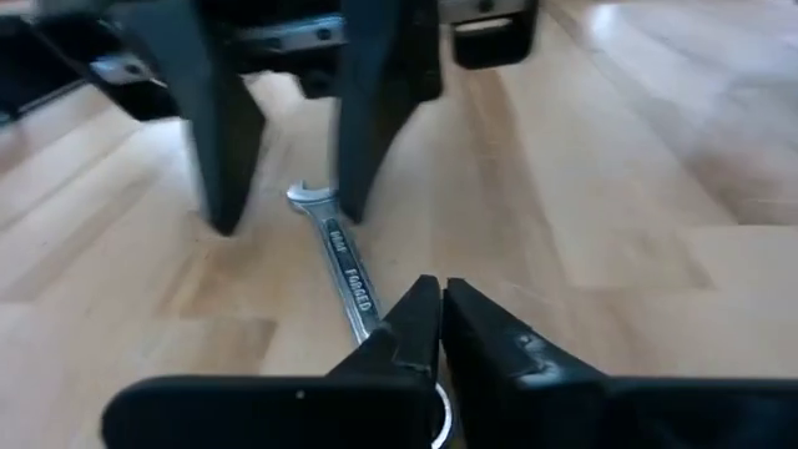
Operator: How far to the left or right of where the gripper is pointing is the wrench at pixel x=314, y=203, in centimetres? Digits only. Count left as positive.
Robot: +5.1
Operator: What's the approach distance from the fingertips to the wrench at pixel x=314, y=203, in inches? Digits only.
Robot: 3.1
